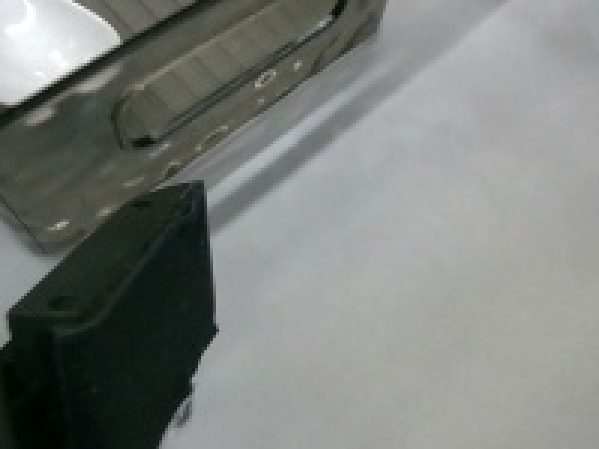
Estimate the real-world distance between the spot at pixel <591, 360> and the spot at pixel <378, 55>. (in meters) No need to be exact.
0.13m
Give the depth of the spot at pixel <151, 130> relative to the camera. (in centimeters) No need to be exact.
19cm
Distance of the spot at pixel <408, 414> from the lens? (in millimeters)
198mm
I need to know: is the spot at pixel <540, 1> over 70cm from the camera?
nope
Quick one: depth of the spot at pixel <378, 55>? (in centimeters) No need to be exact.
25cm
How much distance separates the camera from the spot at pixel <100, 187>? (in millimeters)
190mm
